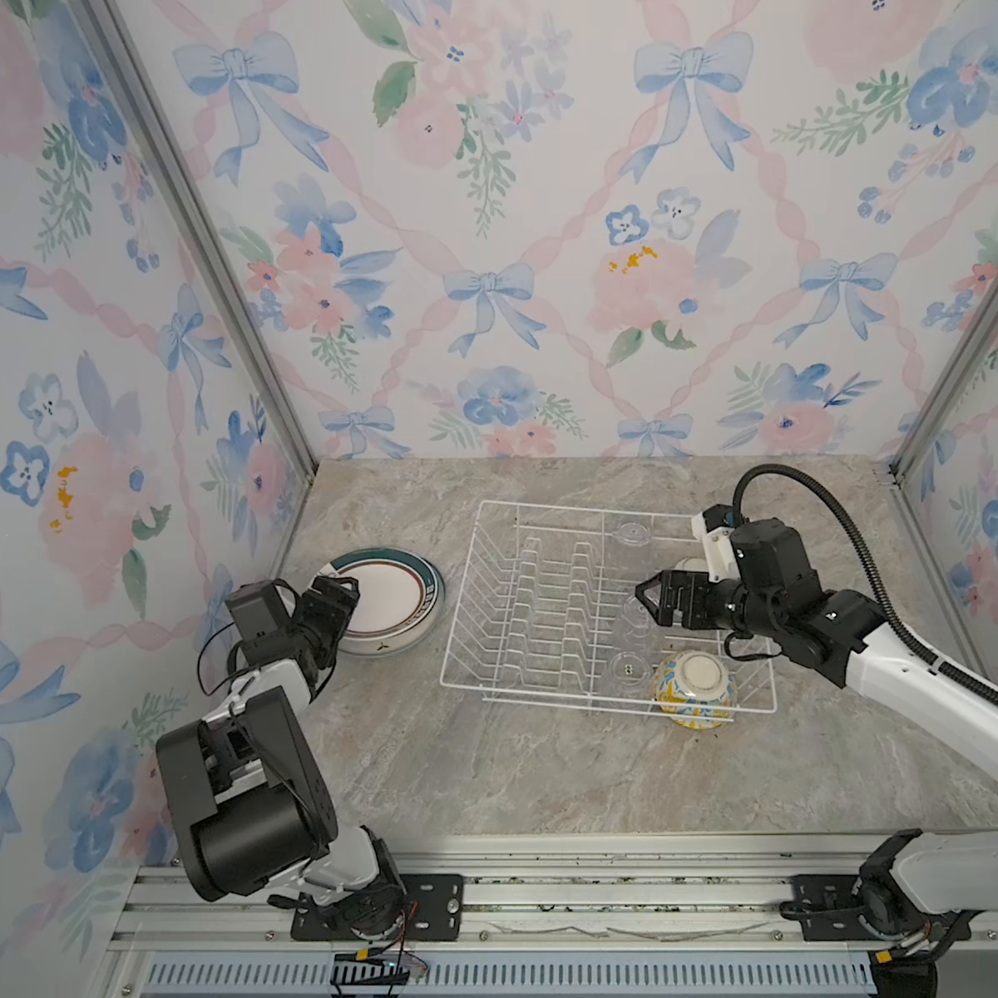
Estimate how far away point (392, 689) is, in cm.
93.8
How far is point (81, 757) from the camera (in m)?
0.673
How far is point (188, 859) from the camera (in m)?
0.431
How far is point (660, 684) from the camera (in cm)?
89.0
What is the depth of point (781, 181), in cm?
85.6
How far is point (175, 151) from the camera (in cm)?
80.6
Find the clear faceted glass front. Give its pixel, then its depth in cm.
(629, 671), 83.7 cm
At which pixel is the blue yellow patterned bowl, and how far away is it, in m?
(696, 689), 0.859 m
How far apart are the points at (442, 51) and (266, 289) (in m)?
0.441
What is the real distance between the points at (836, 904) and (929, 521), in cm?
73.3
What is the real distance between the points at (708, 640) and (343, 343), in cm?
77.9
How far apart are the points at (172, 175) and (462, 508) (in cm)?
63.8
